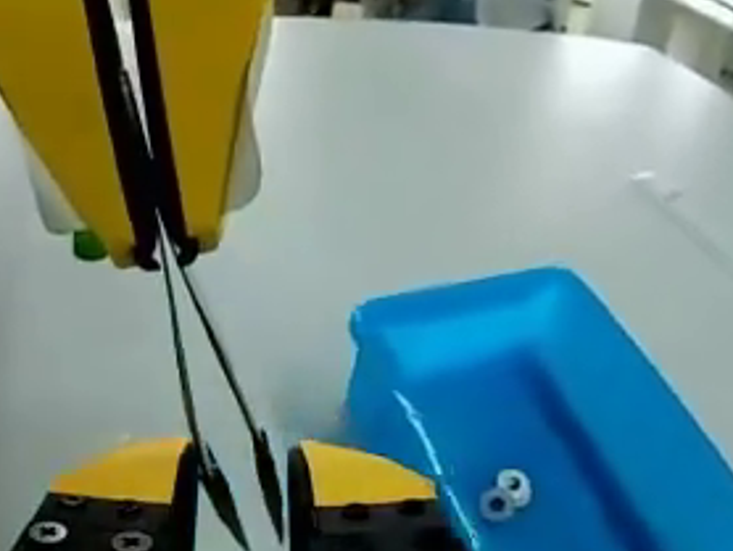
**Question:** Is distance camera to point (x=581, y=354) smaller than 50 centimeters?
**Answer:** yes

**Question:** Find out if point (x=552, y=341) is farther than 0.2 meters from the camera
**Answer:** yes

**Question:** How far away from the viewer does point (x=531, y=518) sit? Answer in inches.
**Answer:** 8.5 inches

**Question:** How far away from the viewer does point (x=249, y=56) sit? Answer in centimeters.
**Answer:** 6.4 centimeters

